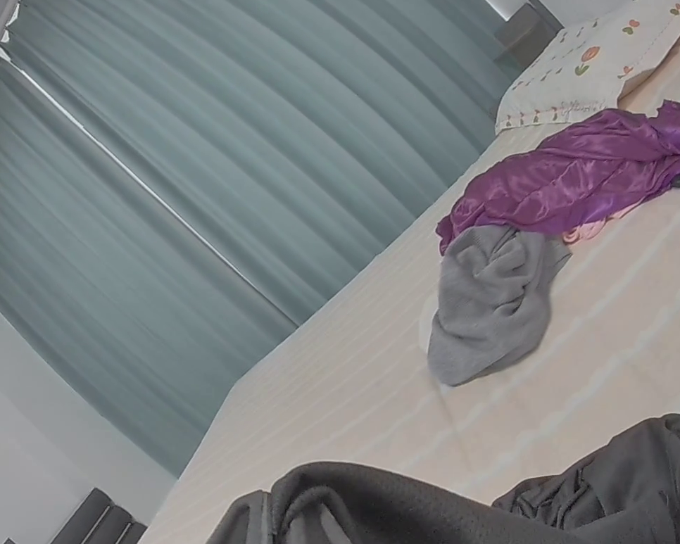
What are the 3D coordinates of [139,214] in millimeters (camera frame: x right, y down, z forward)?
(-1041, -320, 1726)

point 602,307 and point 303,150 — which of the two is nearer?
point 602,307

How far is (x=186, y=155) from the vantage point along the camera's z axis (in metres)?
1.63

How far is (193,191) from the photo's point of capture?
168.4 centimetres

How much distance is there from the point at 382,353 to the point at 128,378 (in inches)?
81.45

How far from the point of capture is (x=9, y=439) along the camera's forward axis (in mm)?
1693

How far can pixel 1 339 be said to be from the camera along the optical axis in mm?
1879

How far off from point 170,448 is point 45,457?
904mm

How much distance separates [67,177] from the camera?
1.68 m

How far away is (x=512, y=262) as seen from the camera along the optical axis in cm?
42.7

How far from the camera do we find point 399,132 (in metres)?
1.57

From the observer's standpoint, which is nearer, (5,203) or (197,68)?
(197,68)

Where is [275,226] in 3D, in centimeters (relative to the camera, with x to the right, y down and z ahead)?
(-30.1, -21.9, 171.6)

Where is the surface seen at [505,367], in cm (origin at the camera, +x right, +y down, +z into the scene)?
(19.1, 10.3, 39.7)

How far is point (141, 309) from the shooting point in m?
1.89

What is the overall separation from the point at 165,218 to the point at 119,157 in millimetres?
417

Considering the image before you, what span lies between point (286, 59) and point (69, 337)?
216.3 centimetres

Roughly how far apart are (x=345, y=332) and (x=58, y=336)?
221.2 cm

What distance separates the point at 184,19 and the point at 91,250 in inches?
53.09

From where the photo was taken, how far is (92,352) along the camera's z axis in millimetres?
2013

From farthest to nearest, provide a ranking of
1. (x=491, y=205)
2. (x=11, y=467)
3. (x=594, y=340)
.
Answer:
(x=11, y=467), (x=491, y=205), (x=594, y=340)

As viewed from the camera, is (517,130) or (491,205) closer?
(491,205)

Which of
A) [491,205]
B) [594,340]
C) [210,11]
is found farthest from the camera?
[210,11]
